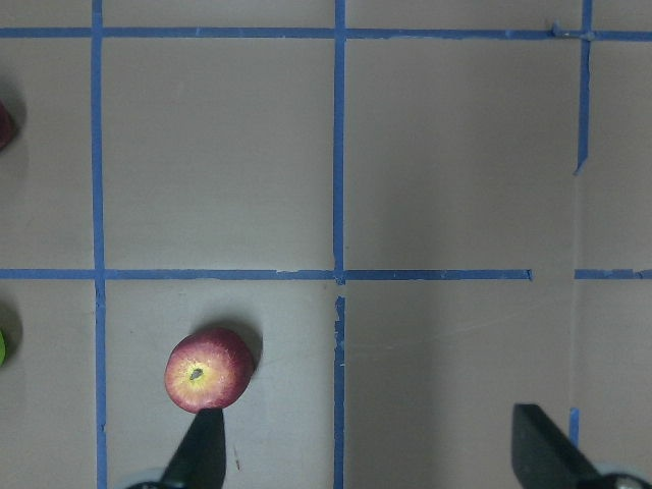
- Does reaching the maroon apple seen at (209, 371) mean moving the hand left or right?
- Left, as far as I can tell.
- how far do the fingers have to go forward to get to the maroon apple seen at (209, 371)
- 25.1 centimeters or so.
